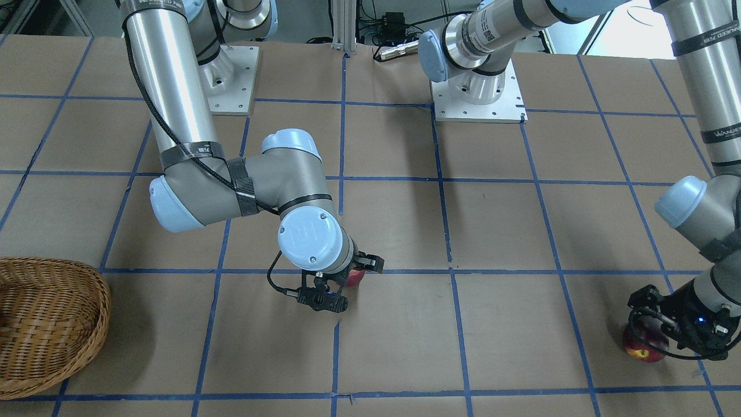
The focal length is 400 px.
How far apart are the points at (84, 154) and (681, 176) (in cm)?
148.4
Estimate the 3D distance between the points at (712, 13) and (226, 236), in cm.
92.7
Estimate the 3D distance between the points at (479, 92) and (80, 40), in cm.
113.8
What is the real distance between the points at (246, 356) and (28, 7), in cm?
275.7
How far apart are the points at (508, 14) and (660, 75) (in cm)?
80.6
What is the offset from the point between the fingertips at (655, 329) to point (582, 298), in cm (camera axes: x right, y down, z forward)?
-10.1, -4.3, 7.6
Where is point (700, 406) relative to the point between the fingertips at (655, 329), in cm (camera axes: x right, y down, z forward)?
6.8, 13.7, -2.1
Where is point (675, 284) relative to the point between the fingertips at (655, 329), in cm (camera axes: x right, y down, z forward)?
11.2, -7.0, 9.9
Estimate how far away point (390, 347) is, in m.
0.779
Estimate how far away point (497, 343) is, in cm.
79.6
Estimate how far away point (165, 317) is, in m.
0.791
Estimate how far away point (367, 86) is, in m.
1.131
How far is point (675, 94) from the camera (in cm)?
116.3
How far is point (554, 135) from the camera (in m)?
1.074
